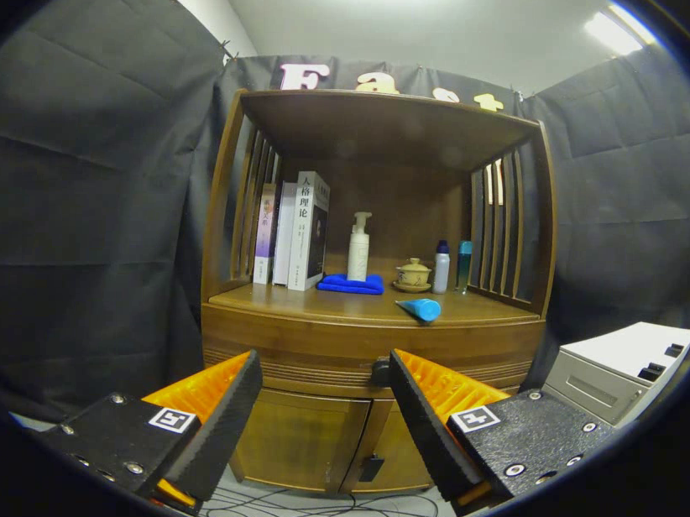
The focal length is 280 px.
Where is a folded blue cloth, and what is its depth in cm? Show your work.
Pixel: (351, 284)
Edges: (318, 283), (383, 285)
Size in the image = √((383 - 318)² + (285 - 283)²) = 65 px
Physical size ≈ 13.2 cm
Distance from the camera = focal length · physical size / size in the image = 280 · 13.2 / 65 = 56.9 cm
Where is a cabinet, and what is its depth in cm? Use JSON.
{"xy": [300, 437], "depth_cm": 33.9}
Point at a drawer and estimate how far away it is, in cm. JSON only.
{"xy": [359, 346], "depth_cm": 33.8}
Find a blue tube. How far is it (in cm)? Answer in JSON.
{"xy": [421, 308], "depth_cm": 34.4}
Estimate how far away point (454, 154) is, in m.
0.563
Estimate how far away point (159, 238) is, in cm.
88.7
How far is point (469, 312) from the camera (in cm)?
38.5
